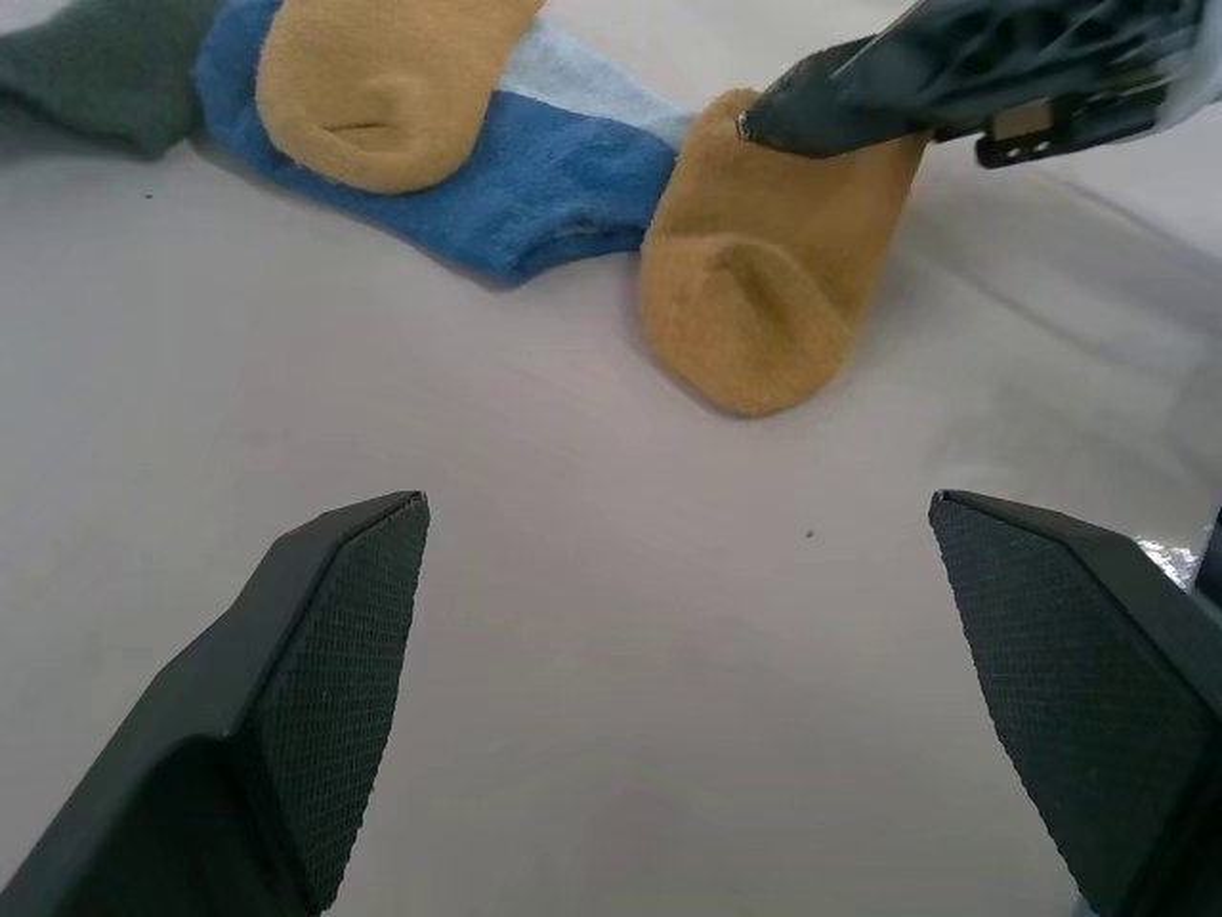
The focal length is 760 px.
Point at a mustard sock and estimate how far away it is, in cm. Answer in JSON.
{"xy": [764, 287], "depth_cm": 22.2}
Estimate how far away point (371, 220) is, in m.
0.234
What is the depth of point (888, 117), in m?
0.198
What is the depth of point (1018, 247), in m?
0.270
